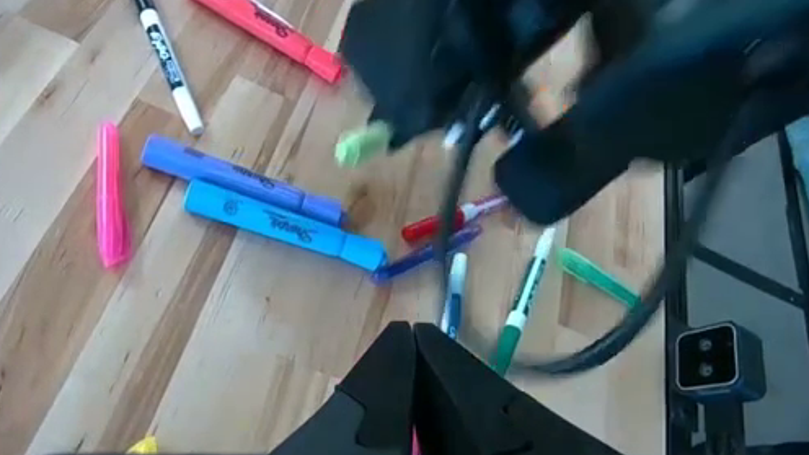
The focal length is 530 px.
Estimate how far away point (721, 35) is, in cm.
13.4
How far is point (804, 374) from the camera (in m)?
1.813
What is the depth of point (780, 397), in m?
1.730
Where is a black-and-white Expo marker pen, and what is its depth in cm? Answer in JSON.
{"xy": [144, 2], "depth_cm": 33.6}
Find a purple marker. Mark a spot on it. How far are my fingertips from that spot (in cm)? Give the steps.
Where the fingertips would meet: at (419, 351), depth ≈ 11.0 cm
Purple marker: at (168, 157), depth ≈ 29.5 cm
Forward = object depth − fingertip depth = 29.5 − 11.0 = 18.5 cm
Right of the fingertips ≈ -12.3 cm
Down from the fingertips ≈ -7.6 cm
Straight-line distance = √(forward² + right² + down²) = √(18.5² + (-12.3)² + (-7.6)²) = 23.5 cm
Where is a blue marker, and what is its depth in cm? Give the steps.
Location: (221, 204)
Edges: (186, 193), (384, 259)
Apparent size = √((384 − 186)² + (259 − 193)²) = 209 px
Physical size ≈ 11.9 cm
Distance from the camera = focal length × physical size / apparent size = 530 × 11.9 / 209 = 30.2 cm
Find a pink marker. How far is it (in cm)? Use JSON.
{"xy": [111, 224], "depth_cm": 27.6}
